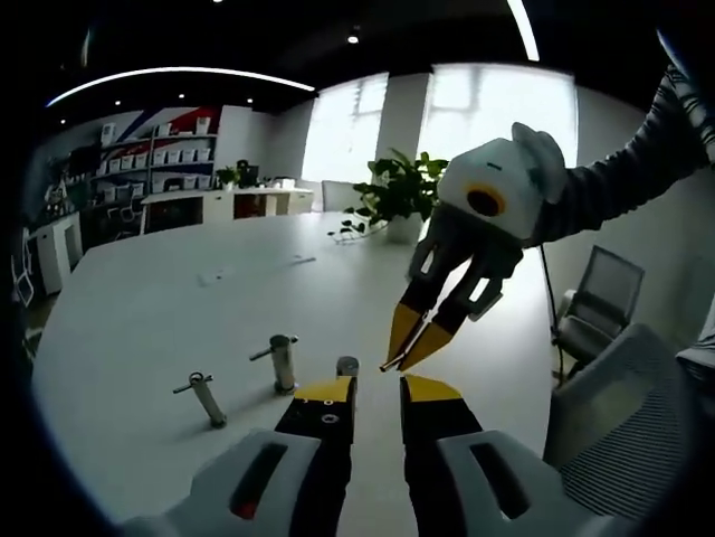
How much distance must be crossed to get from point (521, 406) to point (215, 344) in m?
0.40

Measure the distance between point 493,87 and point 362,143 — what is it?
6.736ft

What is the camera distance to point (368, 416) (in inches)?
8.00

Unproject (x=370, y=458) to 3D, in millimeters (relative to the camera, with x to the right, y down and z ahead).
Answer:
(-2, 158, 159)

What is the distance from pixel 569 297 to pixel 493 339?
1184 mm

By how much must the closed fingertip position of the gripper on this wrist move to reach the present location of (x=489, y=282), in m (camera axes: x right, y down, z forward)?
(0.083, -0.052, 0.045)

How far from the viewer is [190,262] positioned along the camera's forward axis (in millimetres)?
453

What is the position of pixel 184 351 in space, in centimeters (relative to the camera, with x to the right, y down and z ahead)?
(-23.8, 9.9, 21.7)

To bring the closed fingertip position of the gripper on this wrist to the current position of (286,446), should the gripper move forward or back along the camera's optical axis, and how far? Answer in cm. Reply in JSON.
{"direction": "back", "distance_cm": 6.5}

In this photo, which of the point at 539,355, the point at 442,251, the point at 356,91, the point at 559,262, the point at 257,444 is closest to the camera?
the point at 257,444

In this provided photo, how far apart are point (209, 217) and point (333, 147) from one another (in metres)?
2.32

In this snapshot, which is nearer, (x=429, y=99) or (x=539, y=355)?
(x=539, y=355)

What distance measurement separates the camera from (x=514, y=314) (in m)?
0.45

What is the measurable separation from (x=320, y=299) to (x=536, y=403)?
1.252 ft

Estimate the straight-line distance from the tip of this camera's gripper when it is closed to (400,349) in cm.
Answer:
5.9

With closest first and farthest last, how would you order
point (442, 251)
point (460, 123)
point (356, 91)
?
point (442, 251)
point (460, 123)
point (356, 91)

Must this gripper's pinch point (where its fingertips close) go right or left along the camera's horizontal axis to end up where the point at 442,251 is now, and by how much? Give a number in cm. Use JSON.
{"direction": "right", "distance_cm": 5.0}

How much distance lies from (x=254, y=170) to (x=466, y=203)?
394.3 cm

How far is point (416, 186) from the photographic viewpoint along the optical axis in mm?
803

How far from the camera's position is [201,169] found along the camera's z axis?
3.50m

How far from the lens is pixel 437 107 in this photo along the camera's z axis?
7.598 feet

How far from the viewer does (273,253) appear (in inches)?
23.24

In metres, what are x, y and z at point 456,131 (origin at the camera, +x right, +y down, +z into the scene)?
(0.964, -1.639, 2.263)

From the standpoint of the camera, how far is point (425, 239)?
0.19 m

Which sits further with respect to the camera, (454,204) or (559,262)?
(559,262)

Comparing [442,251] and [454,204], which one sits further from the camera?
[442,251]

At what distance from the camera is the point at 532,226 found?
12.8 centimetres
